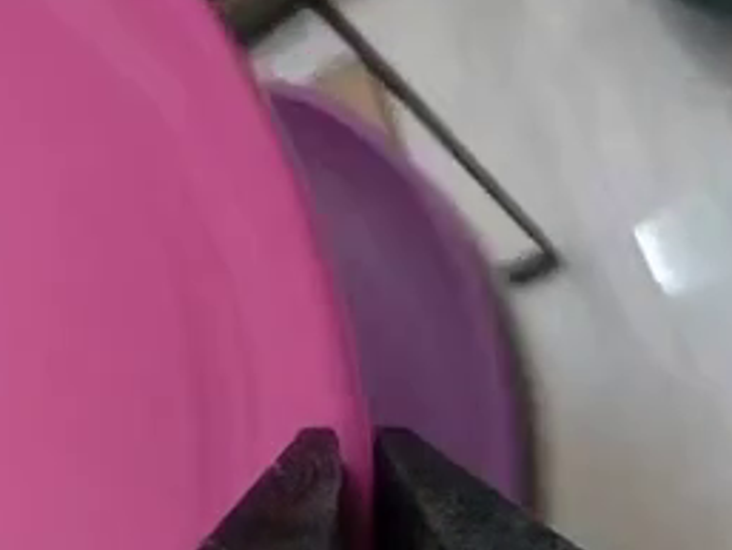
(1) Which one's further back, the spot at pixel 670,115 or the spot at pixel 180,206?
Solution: The spot at pixel 670,115
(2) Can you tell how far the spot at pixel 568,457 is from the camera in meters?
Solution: 0.317 m
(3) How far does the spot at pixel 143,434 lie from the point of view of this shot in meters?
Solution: 0.148 m
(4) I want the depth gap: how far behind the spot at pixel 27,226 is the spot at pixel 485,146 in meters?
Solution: 0.228 m
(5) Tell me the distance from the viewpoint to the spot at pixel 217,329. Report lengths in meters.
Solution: 0.137 m
